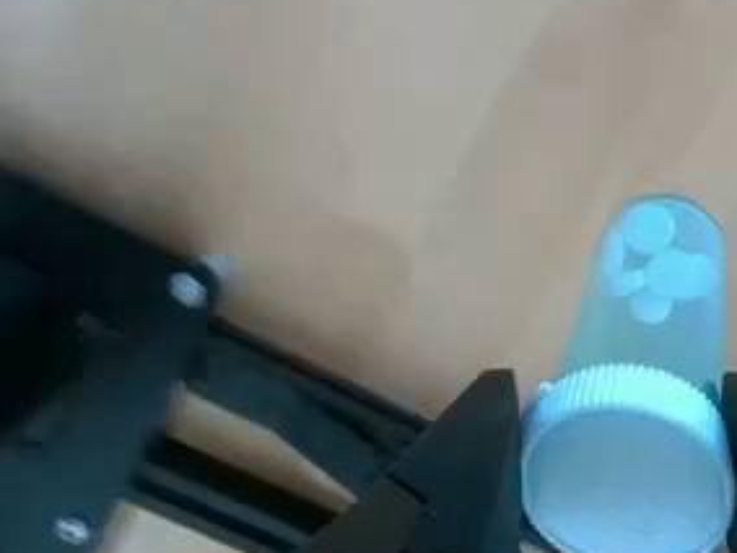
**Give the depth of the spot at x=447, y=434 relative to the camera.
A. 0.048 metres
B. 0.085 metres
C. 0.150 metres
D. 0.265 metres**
B.

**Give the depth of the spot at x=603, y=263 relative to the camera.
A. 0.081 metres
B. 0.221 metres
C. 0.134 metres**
C.

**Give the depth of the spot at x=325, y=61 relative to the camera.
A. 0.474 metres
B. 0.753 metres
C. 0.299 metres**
C.

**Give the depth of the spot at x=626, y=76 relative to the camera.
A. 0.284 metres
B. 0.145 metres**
A.

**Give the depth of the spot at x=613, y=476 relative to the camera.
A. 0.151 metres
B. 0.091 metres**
B.

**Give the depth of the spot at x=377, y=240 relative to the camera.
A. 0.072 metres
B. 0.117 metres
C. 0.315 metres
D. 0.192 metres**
C.

